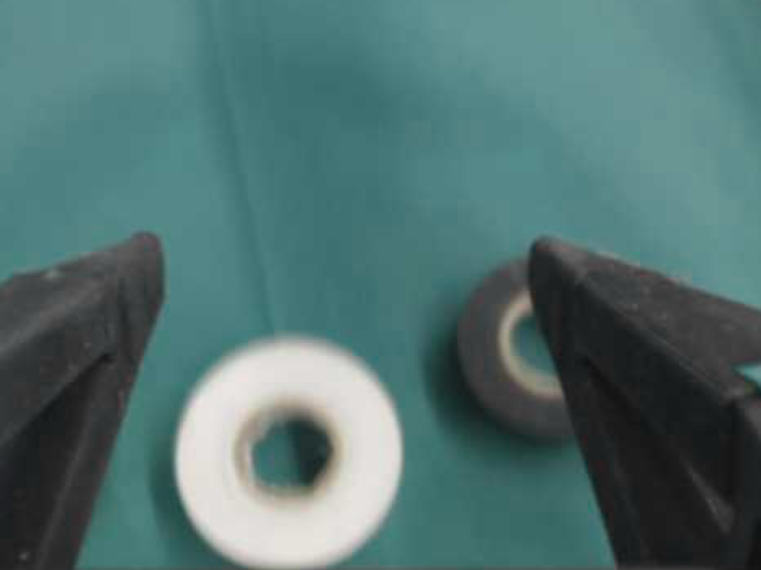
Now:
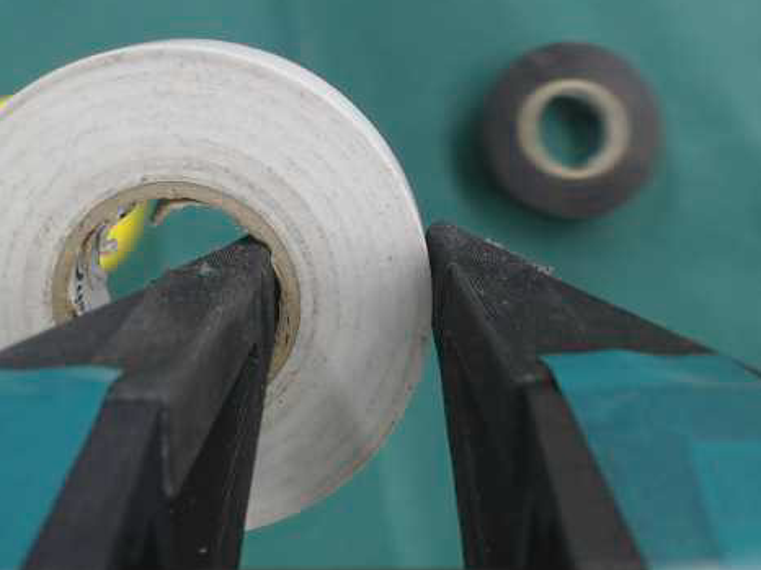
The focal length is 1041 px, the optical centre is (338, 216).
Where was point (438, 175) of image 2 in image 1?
[409, 387]
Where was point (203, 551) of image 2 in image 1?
on the gripper
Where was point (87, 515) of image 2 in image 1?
on the gripper
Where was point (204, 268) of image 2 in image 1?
on the gripper
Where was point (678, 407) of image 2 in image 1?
on the gripper
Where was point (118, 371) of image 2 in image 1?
on the gripper
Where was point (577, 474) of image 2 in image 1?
on the gripper
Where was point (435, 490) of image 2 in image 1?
out of view
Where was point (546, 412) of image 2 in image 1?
on the gripper
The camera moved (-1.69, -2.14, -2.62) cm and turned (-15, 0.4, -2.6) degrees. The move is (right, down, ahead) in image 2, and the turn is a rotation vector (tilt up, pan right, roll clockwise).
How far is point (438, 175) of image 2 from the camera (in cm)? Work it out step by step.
Same point in image 1: (409, 387)
Lens distortion: small
With the camera's turn undone = (409, 387) rotated by (15, -0.4, 2.6) degrees = (399, 116)
Disparity in y = 116 - 175 = -59 px
Pixels from centre = 116 - 216 = -100 px
Depth = (focal length * move down - pixels from centre * move ahead) / disparity = (1041 * (-2.14) - (-100) * (-2.62)) / (-59) = (-2227.74 - 262) / (-59) = -2489.74 / (-59) = 42.2 cm
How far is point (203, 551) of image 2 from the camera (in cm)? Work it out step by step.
Same point in image 1: it moves with the camera, so can't triangulate
Depth by eye: about 11.3 cm
